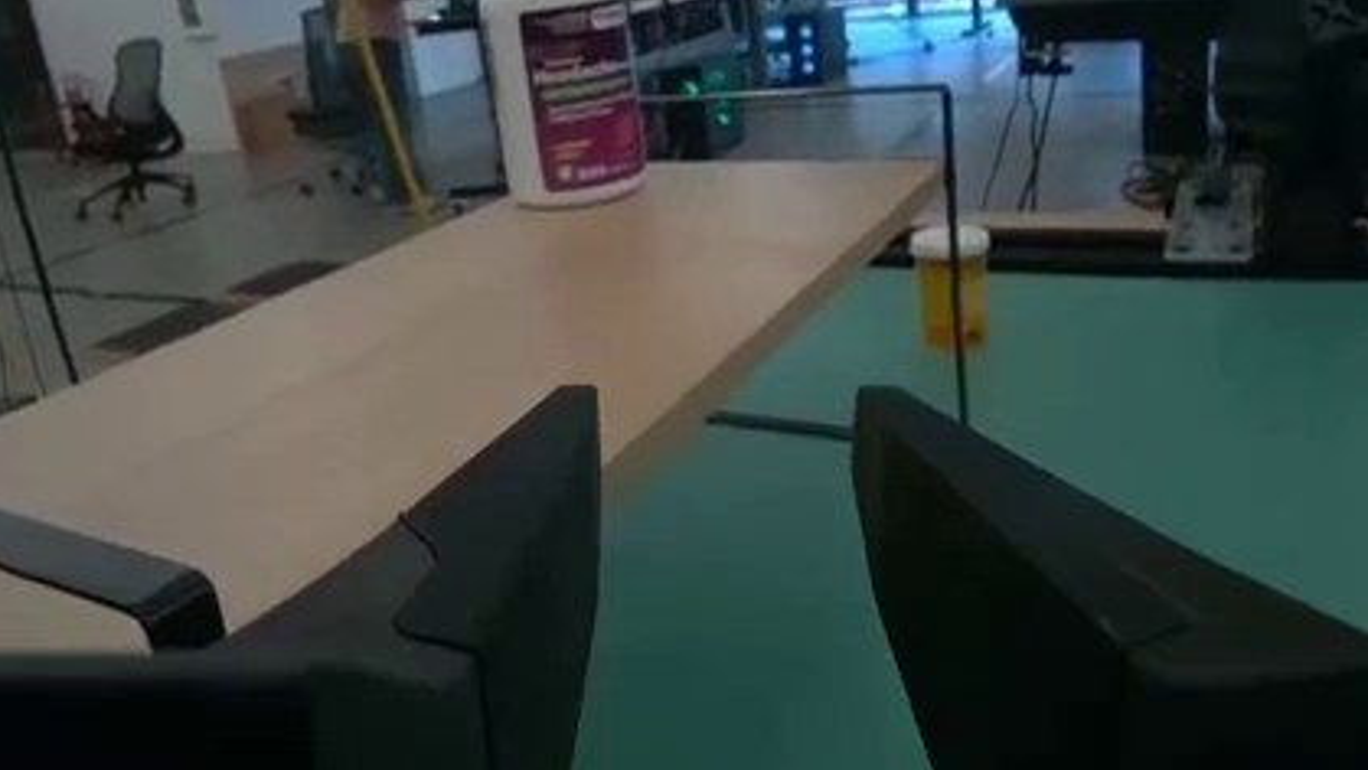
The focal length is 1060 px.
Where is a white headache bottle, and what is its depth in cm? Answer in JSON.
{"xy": [553, 14], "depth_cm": 45.5}
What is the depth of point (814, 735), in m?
0.346
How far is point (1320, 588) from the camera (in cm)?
37.3
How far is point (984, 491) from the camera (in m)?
0.079
